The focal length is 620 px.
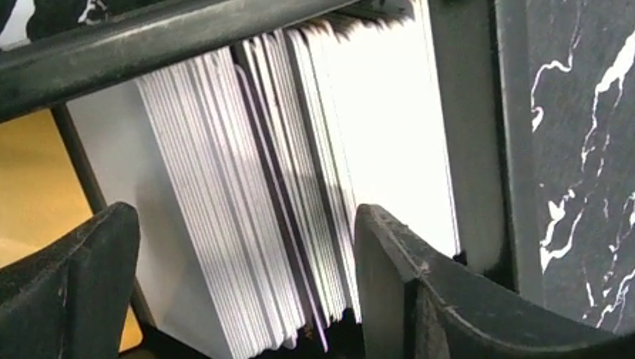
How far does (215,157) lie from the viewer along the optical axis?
13.9 cm

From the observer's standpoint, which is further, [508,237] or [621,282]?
[621,282]

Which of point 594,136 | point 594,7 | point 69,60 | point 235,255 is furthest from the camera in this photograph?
point 594,136

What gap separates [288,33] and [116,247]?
59 millimetres

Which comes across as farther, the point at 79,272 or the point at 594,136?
the point at 594,136

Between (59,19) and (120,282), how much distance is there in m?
0.08

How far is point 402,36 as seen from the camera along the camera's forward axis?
0.15 meters

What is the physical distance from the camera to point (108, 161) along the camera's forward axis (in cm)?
15.6

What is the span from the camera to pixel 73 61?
0.10m

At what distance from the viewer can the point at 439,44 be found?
14.9 centimetres

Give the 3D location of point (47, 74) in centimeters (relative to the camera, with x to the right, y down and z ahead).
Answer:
(-4.3, -1.7, 9.4)

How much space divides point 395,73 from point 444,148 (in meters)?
0.03

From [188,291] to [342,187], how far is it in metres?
0.05

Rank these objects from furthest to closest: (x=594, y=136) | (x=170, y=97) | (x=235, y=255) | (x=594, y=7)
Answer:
(x=594, y=136) > (x=594, y=7) > (x=235, y=255) > (x=170, y=97)

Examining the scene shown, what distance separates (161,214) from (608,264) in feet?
0.84

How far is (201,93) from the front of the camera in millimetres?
131

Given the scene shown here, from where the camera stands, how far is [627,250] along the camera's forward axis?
0.33m

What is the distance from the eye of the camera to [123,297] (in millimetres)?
132

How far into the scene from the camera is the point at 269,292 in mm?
161

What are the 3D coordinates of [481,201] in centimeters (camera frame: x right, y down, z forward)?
(4.3, 0.6, 16.5)

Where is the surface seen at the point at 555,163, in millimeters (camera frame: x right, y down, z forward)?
(104, -8, 278)

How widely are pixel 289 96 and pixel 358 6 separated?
2.8cm
